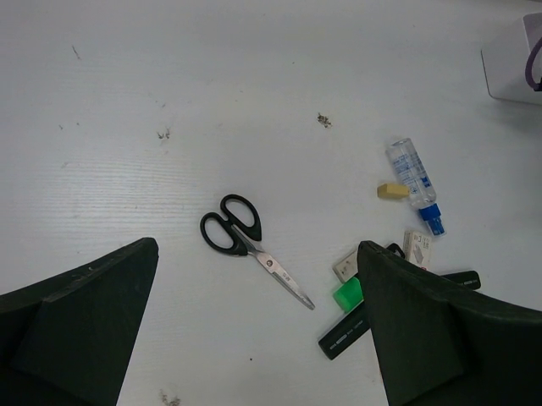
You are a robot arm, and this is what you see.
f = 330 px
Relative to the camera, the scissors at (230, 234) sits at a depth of 35.6 cm.
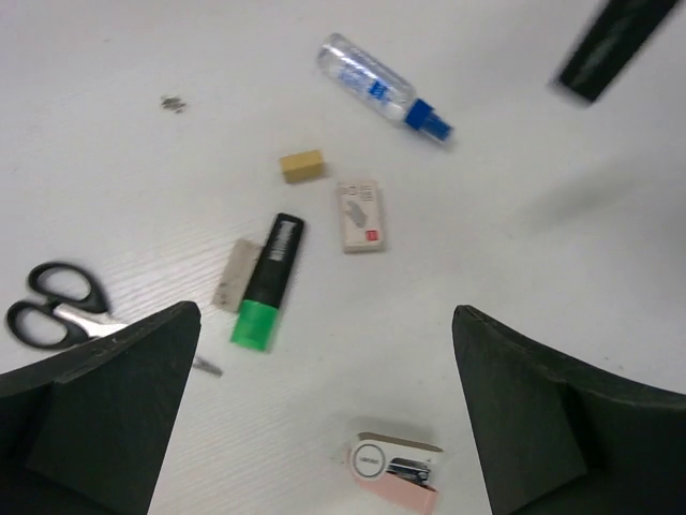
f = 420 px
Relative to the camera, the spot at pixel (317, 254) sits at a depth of 32.8 cm.
